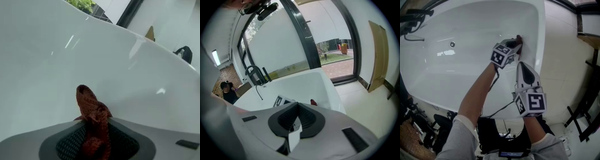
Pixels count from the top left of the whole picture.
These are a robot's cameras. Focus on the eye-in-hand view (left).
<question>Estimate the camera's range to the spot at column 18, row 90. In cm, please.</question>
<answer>Approx. 14.0cm.</answer>
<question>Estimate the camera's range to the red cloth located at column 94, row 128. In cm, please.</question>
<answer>Approx. 9.8cm.</answer>
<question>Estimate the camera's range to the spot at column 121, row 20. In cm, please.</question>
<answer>Approx. 91.0cm.</answer>
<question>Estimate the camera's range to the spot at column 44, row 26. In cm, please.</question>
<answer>Approx. 13.2cm.</answer>
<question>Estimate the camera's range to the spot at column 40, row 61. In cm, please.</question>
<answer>Approx. 15.6cm.</answer>
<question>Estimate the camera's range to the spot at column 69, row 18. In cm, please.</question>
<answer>Approx. 15.9cm.</answer>
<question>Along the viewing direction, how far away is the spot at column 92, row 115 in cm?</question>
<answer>Approx. 10.0cm.</answer>
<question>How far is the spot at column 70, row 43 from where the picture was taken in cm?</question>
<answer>Approx. 18.0cm.</answer>
